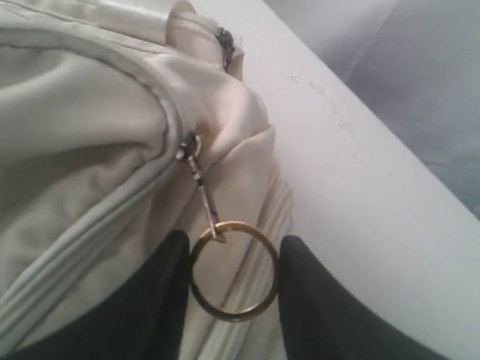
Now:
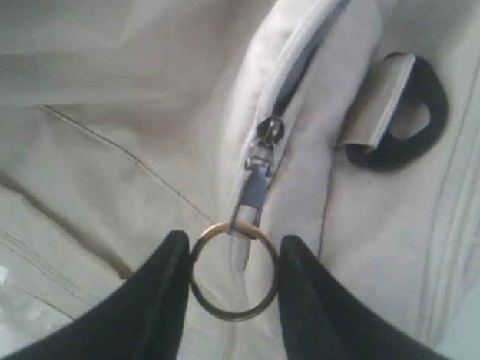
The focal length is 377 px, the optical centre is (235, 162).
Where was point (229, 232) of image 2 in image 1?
moved
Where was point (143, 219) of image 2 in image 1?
out of view
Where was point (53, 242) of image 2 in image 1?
out of view
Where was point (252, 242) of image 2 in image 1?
moved
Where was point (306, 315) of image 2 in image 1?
on the gripper
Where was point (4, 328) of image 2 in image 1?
out of view
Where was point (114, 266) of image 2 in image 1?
out of view
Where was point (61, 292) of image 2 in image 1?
out of view
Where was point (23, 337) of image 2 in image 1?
out of view
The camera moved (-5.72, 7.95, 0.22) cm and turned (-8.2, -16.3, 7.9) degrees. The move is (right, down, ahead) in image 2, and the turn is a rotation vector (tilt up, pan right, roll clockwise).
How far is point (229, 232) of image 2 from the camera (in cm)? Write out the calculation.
Same point in image 1: it moved, so can't triangulate
Depth ≈ 11.4 cm
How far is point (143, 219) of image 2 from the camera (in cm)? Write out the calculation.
Same point in image 1: out of view, so can't triangulate
Depth ≈ 27.9 cm
